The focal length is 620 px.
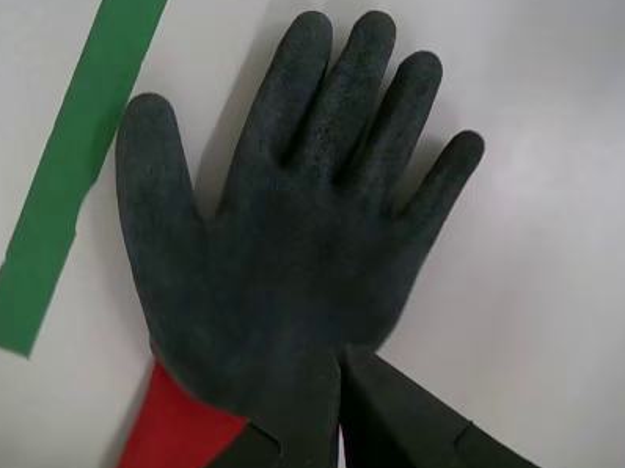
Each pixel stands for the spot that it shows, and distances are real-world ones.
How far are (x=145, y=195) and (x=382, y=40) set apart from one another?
0.389 feet

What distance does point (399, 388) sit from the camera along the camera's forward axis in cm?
8.4

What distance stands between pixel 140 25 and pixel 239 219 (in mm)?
97

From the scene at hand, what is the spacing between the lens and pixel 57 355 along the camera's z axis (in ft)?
0.886

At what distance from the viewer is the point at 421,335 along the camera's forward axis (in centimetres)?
30.6

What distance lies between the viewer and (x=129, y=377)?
0.277 meters

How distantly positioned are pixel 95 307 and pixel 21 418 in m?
0.062

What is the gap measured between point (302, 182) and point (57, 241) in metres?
0.112

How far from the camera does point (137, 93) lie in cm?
27.2

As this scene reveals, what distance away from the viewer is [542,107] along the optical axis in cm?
31.0

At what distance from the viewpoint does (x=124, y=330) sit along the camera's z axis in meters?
0.276

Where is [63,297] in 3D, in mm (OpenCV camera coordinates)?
(-113, 29, 269)

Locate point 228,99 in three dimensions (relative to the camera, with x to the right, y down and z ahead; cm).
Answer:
(-3.9, -6.1, 28.1)

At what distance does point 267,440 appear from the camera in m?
0.067

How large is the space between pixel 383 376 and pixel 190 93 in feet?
0.708

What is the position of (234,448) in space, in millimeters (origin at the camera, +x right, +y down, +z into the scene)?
(-8, 23, 65)

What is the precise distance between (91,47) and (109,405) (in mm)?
162

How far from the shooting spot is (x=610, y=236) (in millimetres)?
323
